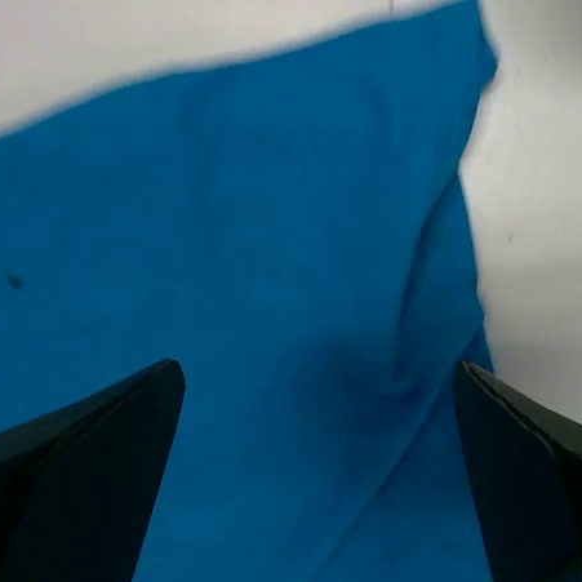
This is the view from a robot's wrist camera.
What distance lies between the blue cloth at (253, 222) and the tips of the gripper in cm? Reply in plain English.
That's about 11 cm.

